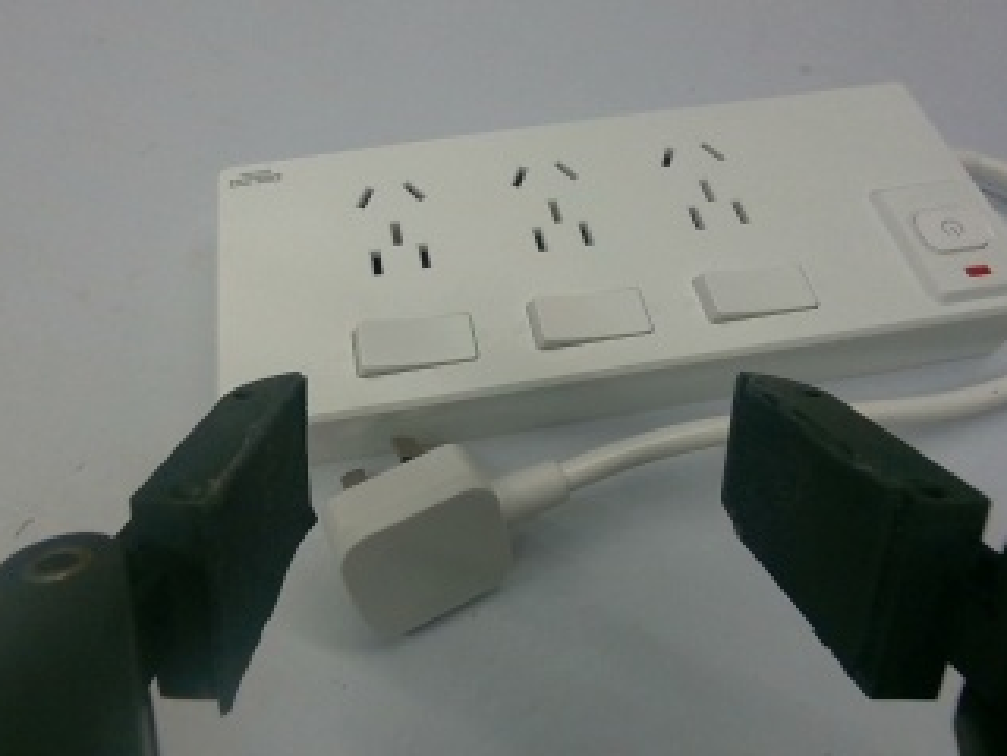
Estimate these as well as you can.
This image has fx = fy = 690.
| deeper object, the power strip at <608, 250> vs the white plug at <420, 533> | the power strip |
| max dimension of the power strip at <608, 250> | 208 millimetres |
